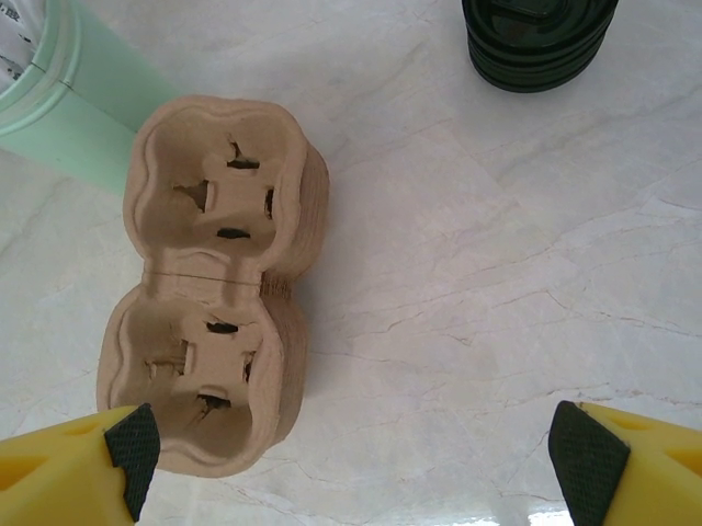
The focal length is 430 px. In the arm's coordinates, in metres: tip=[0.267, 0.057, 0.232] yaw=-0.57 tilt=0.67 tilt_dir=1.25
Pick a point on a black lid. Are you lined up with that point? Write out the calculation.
Black lid: pixel (528, 44)
Spot straight below the gripper: (412, 370)
Error right in the image ≈ 0.085 m
Error up in the image ≈ 0.207 m
Image right, in the arm's axes = (cos(yaw), sin(yaw)) = (cos(-0.57), sin(-0.57)) = (0.842, -0.540)
Image up, in the arm's axes = (-sin(yaw), cos(yaw)) = (0.540, 0.842)
Move = error right × image right + error up × image up = 0.085 × (0.842, -0.540) + 0.207 × (0.540, 0.842) = (0.183, 0.128) m
Goal = tip + move = (0.267, 0.057) + (0.183, 0.128) = (0.450, 0.185) m
Distance to move = √(0.183² + 0.128²) = 0.223 m
Lined up (within 0.02 m)? 0.223 ≥ 0.02, so no
